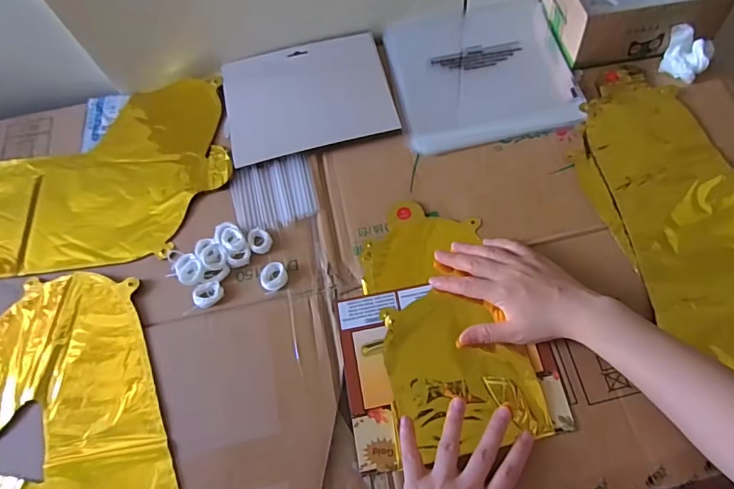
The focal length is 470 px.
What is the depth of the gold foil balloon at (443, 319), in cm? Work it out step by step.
Opposite edges: (397, 207), (471, 454)
Actual size: about 25.3 cm
Size in pixels = sqrt((471 - 397)^2 + (454 - 207)^2) = 258 px
Depth = focal length * actual size / size in pixels = 470 * 25.3 / 258 = 46.1 cm
